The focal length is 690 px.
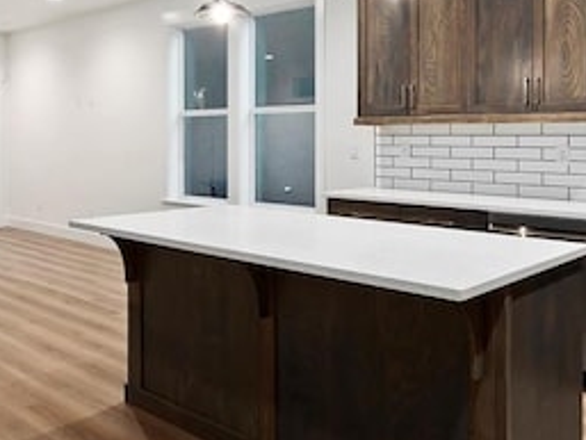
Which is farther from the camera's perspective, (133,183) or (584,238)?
(133,183)

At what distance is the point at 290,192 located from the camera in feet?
19.5

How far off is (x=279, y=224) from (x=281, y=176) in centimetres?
307

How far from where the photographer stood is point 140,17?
270 inches

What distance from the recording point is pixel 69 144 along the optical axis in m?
7.96

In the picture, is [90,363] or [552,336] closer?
[552,336]

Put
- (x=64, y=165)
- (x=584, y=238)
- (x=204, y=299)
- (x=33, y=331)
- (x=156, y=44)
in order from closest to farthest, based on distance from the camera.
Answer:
(x=204, y=299), (x=584, y=238), (x=33, y=331), (x=156, y=44), (x=64, y=165)

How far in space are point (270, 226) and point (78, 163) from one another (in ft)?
18.2

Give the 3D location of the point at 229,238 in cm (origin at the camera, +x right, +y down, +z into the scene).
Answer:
(-25, 6, 259)

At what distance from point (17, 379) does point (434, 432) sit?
2.34m

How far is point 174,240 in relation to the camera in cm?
257

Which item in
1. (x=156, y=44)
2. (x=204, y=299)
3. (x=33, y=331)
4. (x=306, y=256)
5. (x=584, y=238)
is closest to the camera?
(x=306, y=256)

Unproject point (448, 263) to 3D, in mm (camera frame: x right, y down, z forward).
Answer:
(452, 118, 2131)

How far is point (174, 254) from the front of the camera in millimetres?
3079

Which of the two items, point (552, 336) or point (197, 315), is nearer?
point (552, 336)

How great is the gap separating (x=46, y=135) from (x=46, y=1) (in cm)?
202

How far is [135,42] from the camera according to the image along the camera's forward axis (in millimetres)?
6959

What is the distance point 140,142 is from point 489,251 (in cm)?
527

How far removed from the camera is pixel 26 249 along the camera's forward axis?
739cm

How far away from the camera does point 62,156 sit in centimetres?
806

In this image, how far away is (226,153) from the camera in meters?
6.36

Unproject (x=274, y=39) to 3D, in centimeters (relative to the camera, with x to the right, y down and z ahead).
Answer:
(-17, -160, 591)

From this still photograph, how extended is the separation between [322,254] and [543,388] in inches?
32.0
